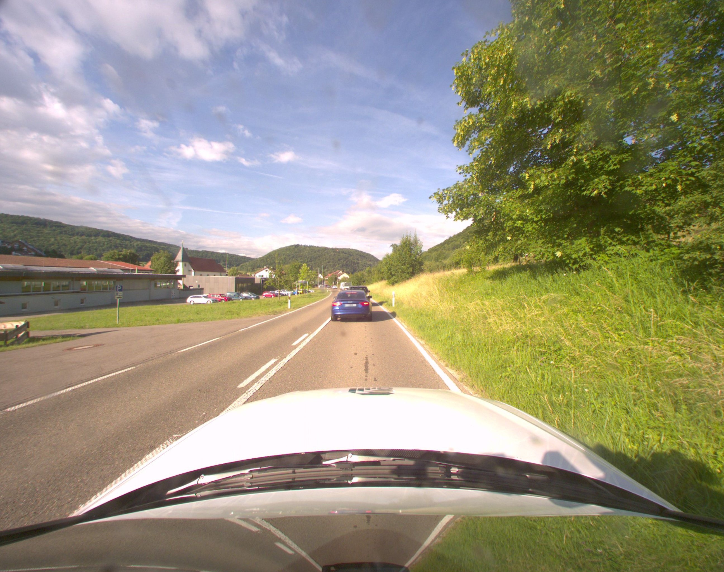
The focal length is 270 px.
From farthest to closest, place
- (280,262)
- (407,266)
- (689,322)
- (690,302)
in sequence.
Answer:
(280,262), (407,266), (690,302), (689,322)

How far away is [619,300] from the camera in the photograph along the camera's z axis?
564 cm

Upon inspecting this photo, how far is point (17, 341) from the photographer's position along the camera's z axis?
455 inches

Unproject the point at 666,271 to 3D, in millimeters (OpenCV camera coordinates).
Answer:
(6605, -274, 5980)

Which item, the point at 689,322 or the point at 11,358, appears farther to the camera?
the point at 11,358

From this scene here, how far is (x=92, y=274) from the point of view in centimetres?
3916

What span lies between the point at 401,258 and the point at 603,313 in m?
35.6

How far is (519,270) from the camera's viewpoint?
45.1ft

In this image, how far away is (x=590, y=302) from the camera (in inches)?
246

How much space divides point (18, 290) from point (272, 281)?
1120 inches

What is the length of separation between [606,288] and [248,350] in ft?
29.4

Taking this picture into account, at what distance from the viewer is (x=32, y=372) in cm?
550

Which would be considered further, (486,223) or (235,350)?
(486,223)

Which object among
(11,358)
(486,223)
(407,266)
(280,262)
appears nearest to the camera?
(11,358)

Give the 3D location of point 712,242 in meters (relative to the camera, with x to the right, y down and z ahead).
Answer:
(5.25, -0.63, 4.12)

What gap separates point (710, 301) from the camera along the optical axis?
469 cm

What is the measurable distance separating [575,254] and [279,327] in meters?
10.2

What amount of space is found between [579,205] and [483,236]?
336cm

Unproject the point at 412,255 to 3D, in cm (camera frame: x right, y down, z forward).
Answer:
(667, -429, 4013)

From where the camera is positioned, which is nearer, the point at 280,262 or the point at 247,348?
the point at 247,348

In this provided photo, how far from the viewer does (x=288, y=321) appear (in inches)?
479

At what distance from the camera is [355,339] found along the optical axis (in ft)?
25.6

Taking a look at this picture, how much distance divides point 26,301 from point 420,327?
4608 centimetres
